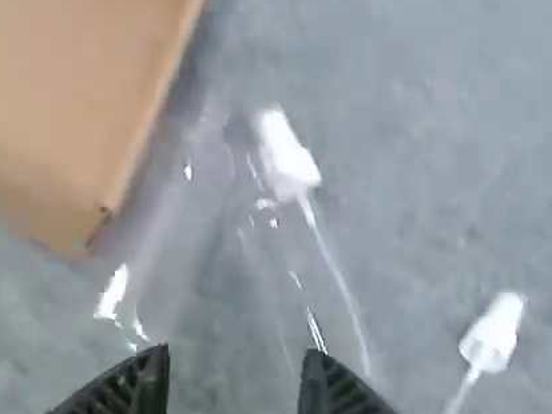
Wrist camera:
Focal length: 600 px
Query: Depth to the point at (43, 255), please.
Result: ~0.224 m
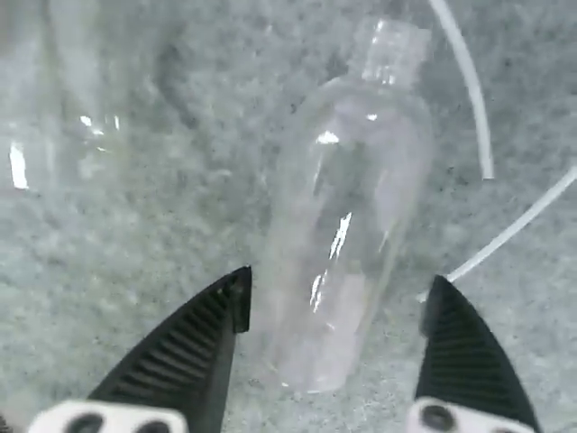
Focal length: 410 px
Query: Depth to the point at (182, 245), please.
Result: ~0.160 m
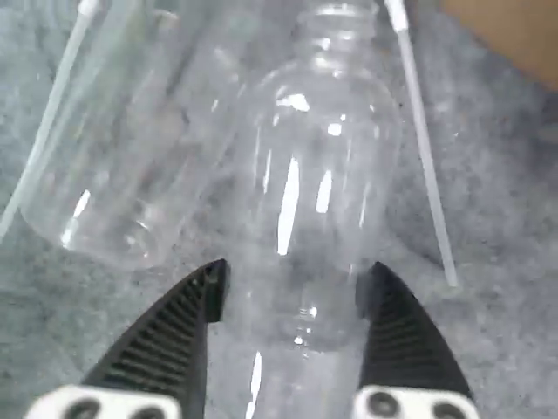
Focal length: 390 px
Query: Depth to the point at (493, 154), please.
Result: ~0.124 m
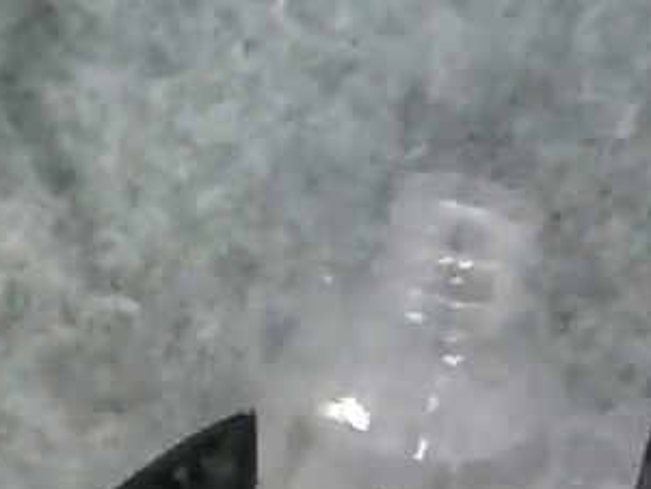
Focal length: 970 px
Query: Depth to the point at (420, 297), please.
Result: ~0.149 m
